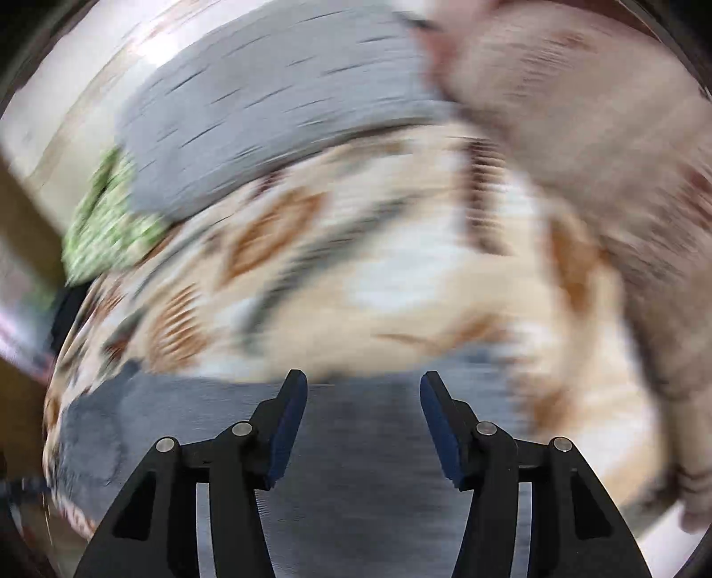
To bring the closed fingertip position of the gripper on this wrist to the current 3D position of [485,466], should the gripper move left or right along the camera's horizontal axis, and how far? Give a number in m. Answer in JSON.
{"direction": "right", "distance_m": 0.034}

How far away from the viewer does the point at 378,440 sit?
15.5 centimetres

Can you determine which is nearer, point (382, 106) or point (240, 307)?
point (240, 307)

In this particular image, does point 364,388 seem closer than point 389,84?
Yes

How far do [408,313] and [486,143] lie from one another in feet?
0.953

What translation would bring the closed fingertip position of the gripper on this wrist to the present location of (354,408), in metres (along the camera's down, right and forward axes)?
(0.032, -0.005, 0.041)

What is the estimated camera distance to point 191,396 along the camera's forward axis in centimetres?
19.2

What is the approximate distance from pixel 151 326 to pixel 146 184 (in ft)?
0.951

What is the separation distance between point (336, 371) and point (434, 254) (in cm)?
13.2

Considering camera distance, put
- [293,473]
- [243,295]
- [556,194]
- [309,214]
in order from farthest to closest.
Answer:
[309,214] > [243,295] > [556,194] > [293,473]

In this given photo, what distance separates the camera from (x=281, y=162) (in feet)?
1.351

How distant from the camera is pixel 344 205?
316 mm

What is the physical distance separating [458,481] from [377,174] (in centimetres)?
35.3

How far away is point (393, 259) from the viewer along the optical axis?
0.250m

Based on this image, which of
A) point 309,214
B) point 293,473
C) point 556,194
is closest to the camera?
point 293,473

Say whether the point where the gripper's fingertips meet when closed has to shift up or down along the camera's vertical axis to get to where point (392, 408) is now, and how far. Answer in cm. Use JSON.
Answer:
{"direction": "down", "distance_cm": 3.0}

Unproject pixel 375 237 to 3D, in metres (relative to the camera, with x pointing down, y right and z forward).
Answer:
(-0.068, 0.016, 0.272)

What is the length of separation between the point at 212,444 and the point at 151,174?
1.760 feet

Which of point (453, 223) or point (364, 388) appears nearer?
point (364, 388)

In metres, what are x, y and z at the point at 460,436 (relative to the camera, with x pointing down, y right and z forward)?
(0.041, 0.031, 0.074)

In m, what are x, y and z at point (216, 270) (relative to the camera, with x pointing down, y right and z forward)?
(-0.046, -0.190, 0.325)

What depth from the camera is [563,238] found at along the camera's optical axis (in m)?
0.190

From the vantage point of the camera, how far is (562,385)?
139 millimetres

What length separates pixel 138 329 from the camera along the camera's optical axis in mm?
320

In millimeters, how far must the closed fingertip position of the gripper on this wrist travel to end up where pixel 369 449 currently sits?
59

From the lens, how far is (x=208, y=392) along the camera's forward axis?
0.187 m

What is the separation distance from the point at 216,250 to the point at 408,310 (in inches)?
11.33
